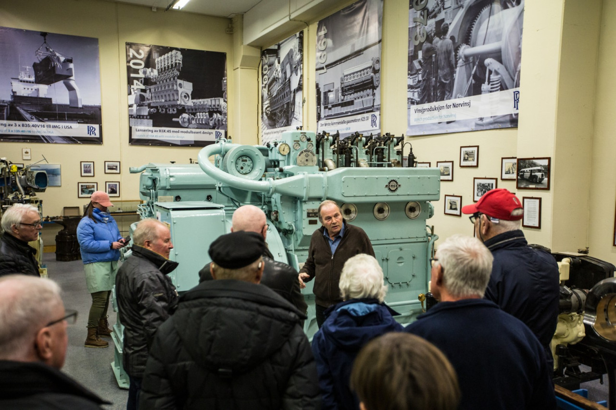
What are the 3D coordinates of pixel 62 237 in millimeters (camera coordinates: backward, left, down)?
(-9438, 5053, 669)

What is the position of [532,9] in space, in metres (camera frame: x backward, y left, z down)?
(-4.74, -2.32, -2.02)

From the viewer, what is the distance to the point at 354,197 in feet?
13.9

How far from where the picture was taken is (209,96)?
11.9 meters

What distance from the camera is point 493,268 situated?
209 cm

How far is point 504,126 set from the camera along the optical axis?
5613 mm

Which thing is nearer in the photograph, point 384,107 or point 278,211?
point 278,211

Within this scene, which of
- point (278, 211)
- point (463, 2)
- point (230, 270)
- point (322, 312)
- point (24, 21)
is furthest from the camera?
point (24, 21)

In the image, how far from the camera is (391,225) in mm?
4531

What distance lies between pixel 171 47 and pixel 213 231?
28.9 ft

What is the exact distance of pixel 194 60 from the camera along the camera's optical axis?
11.7 meters

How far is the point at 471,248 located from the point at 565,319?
2028 mm

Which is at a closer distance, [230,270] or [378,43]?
[230,270]

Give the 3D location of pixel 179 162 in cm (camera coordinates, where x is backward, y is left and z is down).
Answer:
(-1164, 326, -107)

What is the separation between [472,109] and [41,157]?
30.1 ft

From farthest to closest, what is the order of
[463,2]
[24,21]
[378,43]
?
[24,21] > [378,43] > [463,2]

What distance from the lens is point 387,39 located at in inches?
305

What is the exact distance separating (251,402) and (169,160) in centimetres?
1071

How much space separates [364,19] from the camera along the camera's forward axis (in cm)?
808

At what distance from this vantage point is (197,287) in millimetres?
1596

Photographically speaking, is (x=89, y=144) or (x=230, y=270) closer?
(x=230, y=270)

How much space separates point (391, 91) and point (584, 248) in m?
4.05

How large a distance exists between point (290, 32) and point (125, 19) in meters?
4.06
